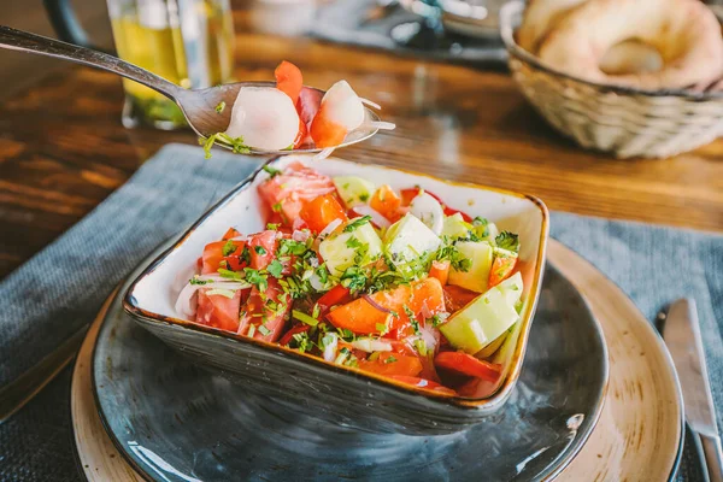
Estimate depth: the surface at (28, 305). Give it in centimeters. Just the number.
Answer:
37.7
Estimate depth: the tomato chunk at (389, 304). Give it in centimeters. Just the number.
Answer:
30.4
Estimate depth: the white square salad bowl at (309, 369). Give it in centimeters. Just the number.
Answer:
27.2
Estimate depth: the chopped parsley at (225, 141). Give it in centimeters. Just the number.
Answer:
33.7
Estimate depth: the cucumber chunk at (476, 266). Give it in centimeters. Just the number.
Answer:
32.2
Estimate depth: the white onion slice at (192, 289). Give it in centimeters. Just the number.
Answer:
31.4
